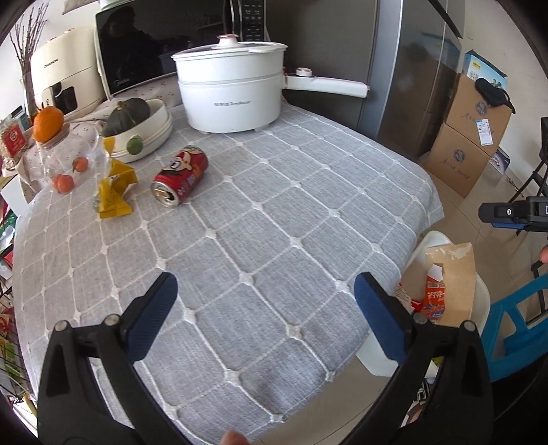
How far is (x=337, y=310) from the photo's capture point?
185mm

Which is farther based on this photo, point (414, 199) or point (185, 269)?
point (414, 199)

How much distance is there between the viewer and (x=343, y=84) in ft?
1.259

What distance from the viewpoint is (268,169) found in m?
0.324

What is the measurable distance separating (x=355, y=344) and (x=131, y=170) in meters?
0.377

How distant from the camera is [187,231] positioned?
0.246 metres

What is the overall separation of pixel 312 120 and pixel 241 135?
17.7 centimetres

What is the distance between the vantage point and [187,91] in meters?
0.329

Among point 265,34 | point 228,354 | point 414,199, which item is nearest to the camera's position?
point 228,354

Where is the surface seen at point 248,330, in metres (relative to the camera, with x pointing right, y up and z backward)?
(-0.016, -0.106, -0.172)

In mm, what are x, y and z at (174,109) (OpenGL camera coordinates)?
(-246, 288, -484)

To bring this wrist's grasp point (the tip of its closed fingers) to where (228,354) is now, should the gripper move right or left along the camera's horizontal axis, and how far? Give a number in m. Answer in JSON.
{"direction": "left", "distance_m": 0.032}

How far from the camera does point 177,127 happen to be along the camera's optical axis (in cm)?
43.1

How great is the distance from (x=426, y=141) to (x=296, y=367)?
1205 millimetres

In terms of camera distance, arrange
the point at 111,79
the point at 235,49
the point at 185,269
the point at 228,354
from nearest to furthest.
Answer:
the point at 228,354, the point at 185,269, the point at 235,49, the point at 111,79

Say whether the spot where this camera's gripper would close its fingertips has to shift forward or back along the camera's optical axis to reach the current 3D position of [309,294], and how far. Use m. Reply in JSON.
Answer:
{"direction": "forward", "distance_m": 0.066}

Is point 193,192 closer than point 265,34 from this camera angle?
Yes

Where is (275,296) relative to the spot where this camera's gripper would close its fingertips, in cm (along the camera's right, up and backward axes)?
(1.0, -4.5, -6.5)

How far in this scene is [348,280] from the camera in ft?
0.670

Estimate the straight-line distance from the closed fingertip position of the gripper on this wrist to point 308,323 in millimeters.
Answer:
91

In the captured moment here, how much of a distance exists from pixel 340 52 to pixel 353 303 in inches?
24.94

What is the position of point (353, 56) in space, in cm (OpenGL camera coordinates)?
(24.4, 43.9, -42.1)

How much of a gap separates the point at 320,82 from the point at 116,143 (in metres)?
0.434

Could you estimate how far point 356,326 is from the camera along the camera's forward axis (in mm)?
174

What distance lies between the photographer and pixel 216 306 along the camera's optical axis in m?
0.187

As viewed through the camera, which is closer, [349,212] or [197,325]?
[197,325]

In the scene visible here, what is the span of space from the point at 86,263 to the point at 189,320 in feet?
0.574
